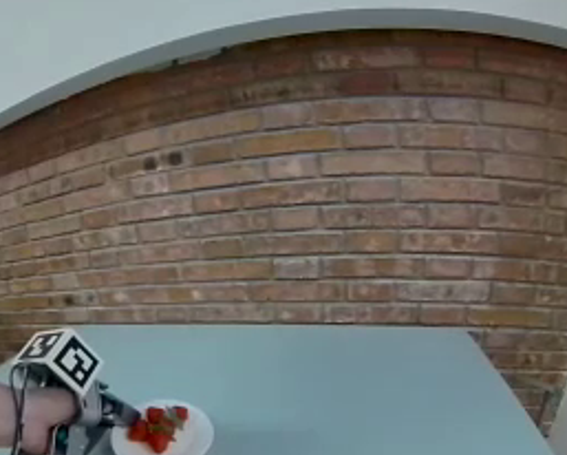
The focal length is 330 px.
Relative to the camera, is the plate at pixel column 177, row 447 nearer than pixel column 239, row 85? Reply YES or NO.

YES

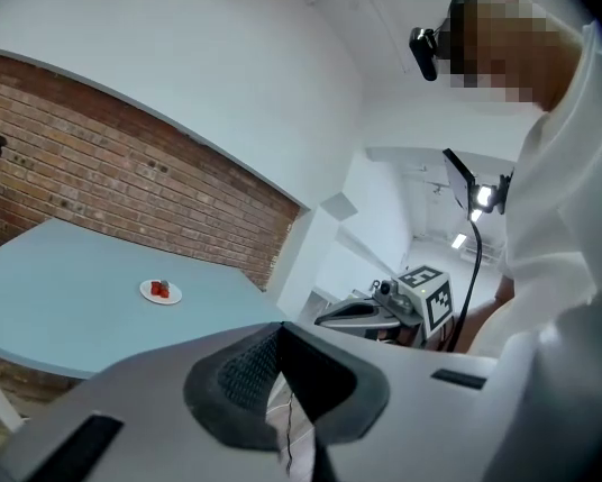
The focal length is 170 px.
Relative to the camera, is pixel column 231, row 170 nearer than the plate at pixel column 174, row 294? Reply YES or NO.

NO

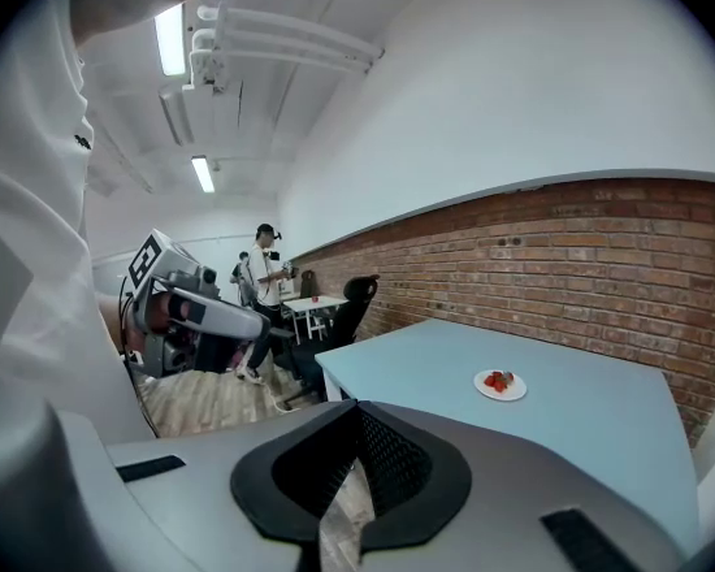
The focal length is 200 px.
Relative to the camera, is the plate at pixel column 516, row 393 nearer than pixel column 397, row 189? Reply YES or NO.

YES

